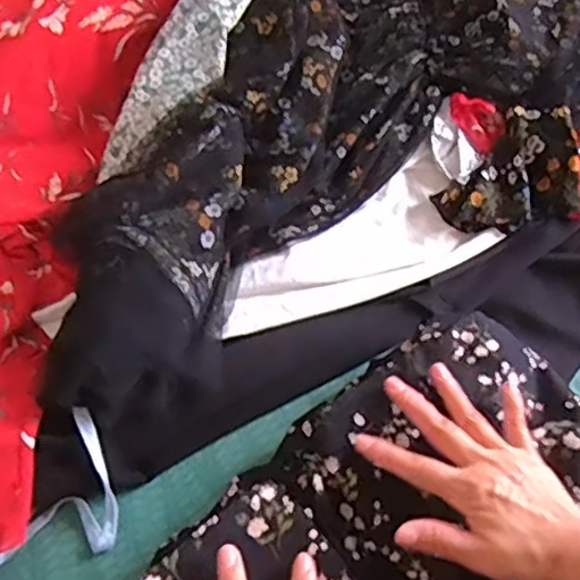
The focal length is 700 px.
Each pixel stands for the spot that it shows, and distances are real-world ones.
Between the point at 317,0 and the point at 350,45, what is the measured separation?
61mm

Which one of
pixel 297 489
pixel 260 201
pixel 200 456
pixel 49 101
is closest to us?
pixel 297 489

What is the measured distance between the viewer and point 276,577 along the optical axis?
18.38 inches

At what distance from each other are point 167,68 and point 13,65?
16.3cm

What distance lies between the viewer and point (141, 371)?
544mm

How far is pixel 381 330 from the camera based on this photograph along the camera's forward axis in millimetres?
640

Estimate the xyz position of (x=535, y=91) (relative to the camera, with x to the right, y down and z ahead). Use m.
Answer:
(0.263, -0.213, 0.723)

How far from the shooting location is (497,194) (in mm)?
679

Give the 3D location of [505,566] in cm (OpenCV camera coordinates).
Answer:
(13.7, 17.5, 44.1)

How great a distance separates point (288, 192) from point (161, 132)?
0.132 meters

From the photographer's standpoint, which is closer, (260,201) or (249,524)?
(249,524)

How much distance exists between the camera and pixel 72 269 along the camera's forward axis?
62.1 cm

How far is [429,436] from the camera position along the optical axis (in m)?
0.498

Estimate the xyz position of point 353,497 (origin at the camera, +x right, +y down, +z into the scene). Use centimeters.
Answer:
(4.5, 14.7, 49.8)

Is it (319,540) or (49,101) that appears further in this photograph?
(49,101)

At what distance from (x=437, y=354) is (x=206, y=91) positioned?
33.9cm

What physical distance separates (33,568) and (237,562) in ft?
0.608

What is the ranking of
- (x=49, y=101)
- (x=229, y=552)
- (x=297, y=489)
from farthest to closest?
(x=49, y=101) → (x=297, y=489) → (x=229, y=552)

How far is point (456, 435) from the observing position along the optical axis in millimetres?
492

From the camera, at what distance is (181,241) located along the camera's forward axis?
592 millimetres

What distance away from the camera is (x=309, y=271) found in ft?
2.142

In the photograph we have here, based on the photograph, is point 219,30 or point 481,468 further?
point 219,30

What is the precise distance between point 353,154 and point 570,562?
16.50 inches
